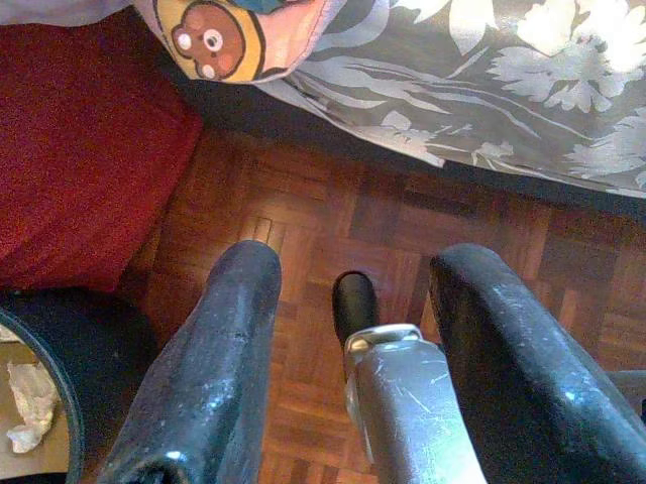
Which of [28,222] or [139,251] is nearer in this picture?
[28,222]

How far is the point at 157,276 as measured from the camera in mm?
678

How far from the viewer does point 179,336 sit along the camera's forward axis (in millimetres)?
66

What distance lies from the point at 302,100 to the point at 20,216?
0.303 meters

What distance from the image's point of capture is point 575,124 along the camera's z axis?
0.347 m

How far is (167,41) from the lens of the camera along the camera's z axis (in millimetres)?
281

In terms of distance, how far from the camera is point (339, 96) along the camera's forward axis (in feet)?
1.297

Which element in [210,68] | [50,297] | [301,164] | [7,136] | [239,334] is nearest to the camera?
[239,334]

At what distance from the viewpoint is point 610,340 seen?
67.2cm

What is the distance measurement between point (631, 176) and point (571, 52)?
0.217 metres

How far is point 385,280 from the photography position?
67.2 centimetres

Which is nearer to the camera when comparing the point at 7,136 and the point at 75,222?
the point at 7,136

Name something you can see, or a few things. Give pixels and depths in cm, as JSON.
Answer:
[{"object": "dark round bin", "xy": [41, 403], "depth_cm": 53.6}, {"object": "parquet floor", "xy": [303, 201], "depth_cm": 67.1}]

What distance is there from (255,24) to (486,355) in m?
0.262

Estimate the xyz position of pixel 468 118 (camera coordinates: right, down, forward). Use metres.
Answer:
(0.140, -0.119, 0.390)

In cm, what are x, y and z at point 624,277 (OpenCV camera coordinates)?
(50.2, 6.0, 67.0)

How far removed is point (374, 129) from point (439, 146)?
3.11 inches

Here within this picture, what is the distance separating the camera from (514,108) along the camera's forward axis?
1.148ft
